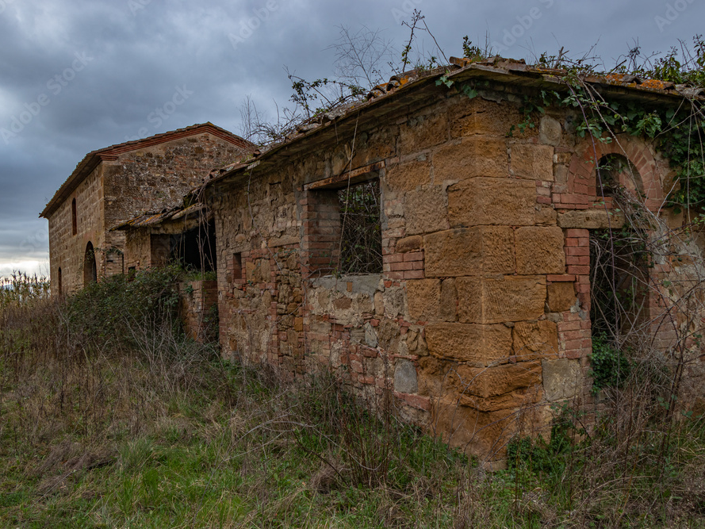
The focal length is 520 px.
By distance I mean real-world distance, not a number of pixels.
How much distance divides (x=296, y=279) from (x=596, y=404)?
3243 millimetres

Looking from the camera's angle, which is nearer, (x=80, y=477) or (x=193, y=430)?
(x=80, y=477)

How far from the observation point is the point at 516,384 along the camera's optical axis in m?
3.82

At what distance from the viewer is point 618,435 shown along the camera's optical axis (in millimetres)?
3302

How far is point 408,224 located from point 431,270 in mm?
488

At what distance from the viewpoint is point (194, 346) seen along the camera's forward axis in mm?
8021

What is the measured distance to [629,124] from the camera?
4429mm

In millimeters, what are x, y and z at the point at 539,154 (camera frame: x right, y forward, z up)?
(1455, 4031, 857)

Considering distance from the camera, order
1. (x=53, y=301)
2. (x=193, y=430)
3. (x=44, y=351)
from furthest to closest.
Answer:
(x=53, y=301), (x=44, y=351), (x=193, y=430)

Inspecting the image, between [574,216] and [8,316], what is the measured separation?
10.8 metres

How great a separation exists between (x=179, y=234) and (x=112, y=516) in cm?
722

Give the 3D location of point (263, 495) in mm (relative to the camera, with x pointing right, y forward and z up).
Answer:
(-580, 3398, -1508)

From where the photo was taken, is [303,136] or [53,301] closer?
[303,136]

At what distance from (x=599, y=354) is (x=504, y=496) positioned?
5.08 feet

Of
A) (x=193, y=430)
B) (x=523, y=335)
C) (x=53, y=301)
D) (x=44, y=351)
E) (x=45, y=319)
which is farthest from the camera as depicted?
(x=53, y=301)

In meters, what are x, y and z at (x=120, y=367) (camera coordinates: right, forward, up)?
(-2.74, 6.13, -1.21)

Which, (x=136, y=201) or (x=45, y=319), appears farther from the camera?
(x=136, y=201)

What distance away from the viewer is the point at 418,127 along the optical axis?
4.30m

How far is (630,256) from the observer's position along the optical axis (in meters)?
4.59

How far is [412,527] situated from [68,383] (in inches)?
176

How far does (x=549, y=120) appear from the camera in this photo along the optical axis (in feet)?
13.4

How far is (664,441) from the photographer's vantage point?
3319 mm

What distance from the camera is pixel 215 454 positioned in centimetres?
413
